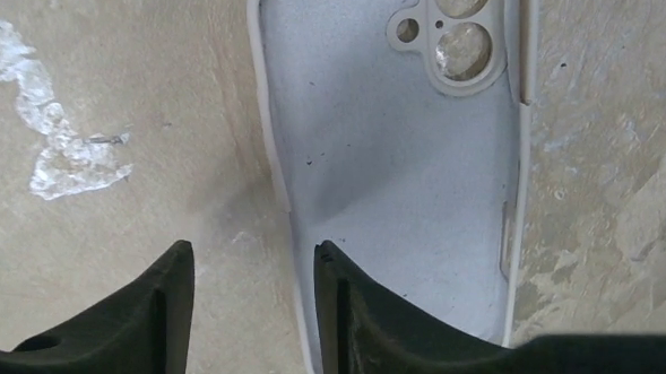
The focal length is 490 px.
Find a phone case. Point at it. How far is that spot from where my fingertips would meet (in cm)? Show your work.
Where the fingertips would meet: pixel (254, 251), depth ≈ 15.0 cm
Phone case: pixel (399, 139), depth ≈ 15.4 cm
Forward = object depth - fingertip depth = 15.4 - 15.0 = 0.4 cm
Right of the fingertips ≈ 4.5 cm
Down from the fingertips ≈ -3.5 cm
Distance = √(forward² + right² + down²) = √(0.4² + 4.5² + (-3.5)²) = 5.7 cm
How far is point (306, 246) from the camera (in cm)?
17.0
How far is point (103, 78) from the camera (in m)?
0.143
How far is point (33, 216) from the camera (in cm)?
16.1
